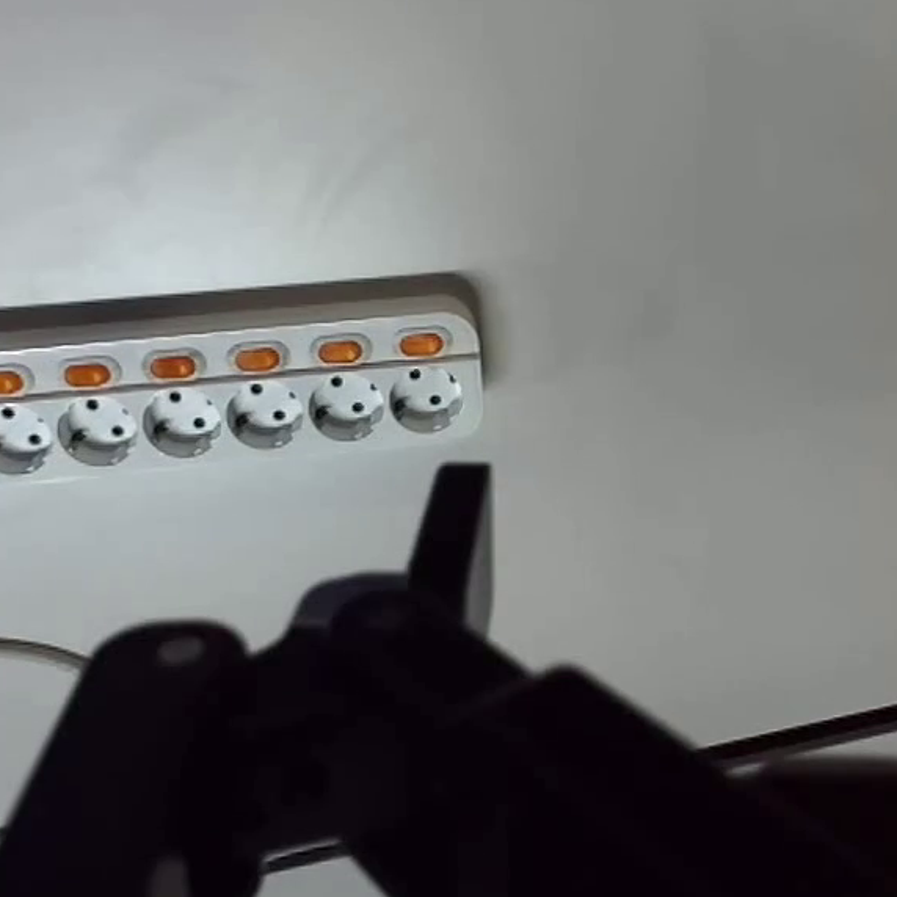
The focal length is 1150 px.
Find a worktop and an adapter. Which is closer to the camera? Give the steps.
Worktop: at (836, 254), depth ≈ 66.6 cm
Adapter: at (160, 388), depth ≈ 59.2 cm
Depths: 59.2 < 66.6
Answer: adapter
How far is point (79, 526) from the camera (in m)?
0.65
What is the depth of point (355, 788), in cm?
11.6
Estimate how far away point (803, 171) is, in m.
0.64
